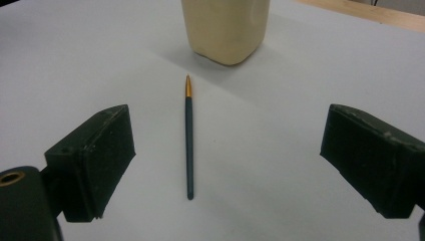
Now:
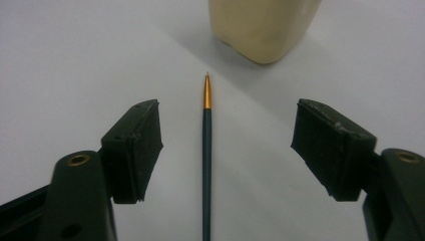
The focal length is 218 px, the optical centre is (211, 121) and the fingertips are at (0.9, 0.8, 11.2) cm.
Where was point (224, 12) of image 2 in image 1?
[196, 28]
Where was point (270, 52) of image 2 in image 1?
[234, 53]
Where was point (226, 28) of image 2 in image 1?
[199, 41]
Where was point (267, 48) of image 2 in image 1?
[231, 51]
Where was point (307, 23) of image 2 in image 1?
[260, 34]
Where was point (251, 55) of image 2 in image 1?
[220, 59]
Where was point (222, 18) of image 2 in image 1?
[195, 34]
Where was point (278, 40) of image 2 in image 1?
[238, 43]
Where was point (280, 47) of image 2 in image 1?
[241, 49]
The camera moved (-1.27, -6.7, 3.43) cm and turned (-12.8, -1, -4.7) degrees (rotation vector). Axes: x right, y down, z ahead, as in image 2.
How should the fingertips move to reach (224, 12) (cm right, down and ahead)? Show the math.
In image 1: (196, 28)
Lens distortion: small
With the camera's turn undone = (196, 28) rotated by (12.8, 1, 4.7) degrees = (209, -38)
Shift in y = -38 − 12 = -50 px
Pixels from centre = -38 − 121 = -159 px
Depth = (focal length × move down − pixels from centre × move ahead) / shift = (218 × (-6.7) − (-159) × 3.43) / (-50) = (-1460.6 − (-545.37)) / (-50) = -915.23 / (-50) = 18.3 cm
Right of the camera = (x − centre x) × depth / focal length = (224 − 211) × 18.3 / 218 = 1.1 cm
Down from the camera = (y − centre y) × depth / focal length = (12 − 121) × 18.3 / 218 = -9.2 cm
From the fingertips = (right, down, depth) − fingertips = (1.1, -9.2, 18.3) − (0.9, 0.8, 11.2) = (0.2, -10.0, 7.1) cm
Is that point where the fingertips would close? no
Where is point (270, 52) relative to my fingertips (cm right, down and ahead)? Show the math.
In image 1: (234, 53)
Lens distortion: small
With the camera's turn undone = (234, 53) rotated by (12.8, 1, 4.7) degrees = (249, -3)
Shift in y = -3 − 52 = -55 px
Pixels from centre = -3 − 121 = -124 px
Depth = (focal length × move down − pixels from centre × move ahead) / shift = (218 × (-6.7) − (-124) × 3.43) / (-55) = (-1460.6 − (-425.32)) / (-55) = -1035.28 / (-55) = 18.8 cm
Right of the camera = (x − centre x) × depth / focal length = (270 − 211) × 18.8 / 218 = 5.1 cm
Down from the camera = (y − centre y) × depth / focal length = (52 − 121) × 18.8 / 218 = -6.0 cm
From the fingertips = (right, down, depth) − fingertips = (5.1, -6.0, 18.8) − (0.9, 0.8, 11.2) = (4.2, -6.8, 7.6) cm
Is that point where the fingertips would close? no
